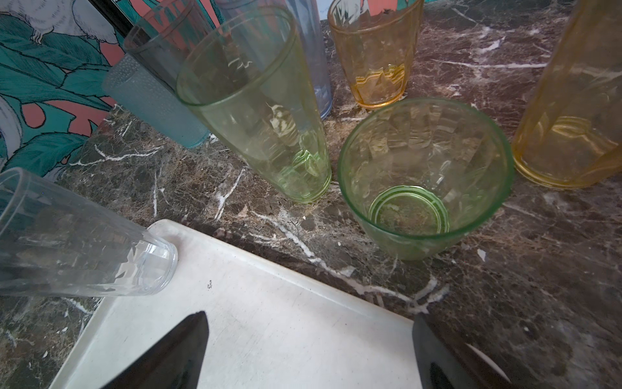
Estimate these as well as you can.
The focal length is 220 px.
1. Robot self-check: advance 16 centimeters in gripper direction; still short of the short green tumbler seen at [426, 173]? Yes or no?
No.
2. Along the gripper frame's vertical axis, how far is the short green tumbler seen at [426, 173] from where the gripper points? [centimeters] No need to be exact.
3 centimeters up.
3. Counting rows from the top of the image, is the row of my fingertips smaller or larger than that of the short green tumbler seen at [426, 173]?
Larger.
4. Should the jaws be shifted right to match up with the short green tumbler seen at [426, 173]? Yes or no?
Yes.
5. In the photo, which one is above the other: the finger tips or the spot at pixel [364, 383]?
The finger tips.
